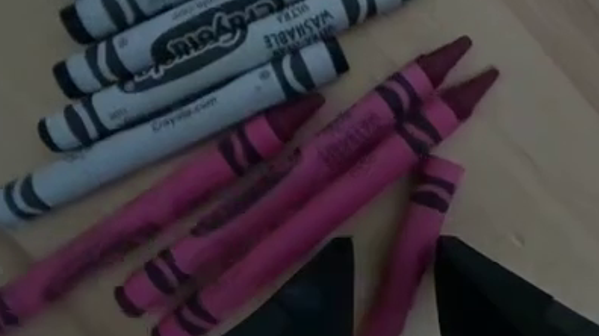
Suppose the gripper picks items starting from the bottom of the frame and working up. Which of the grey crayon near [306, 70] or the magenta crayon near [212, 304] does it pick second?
the grey crayon
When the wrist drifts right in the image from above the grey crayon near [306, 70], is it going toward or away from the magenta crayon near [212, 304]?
away from
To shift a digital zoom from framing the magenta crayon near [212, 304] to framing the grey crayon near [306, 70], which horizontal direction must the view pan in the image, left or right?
right
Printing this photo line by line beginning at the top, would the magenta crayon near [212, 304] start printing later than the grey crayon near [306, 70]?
yes
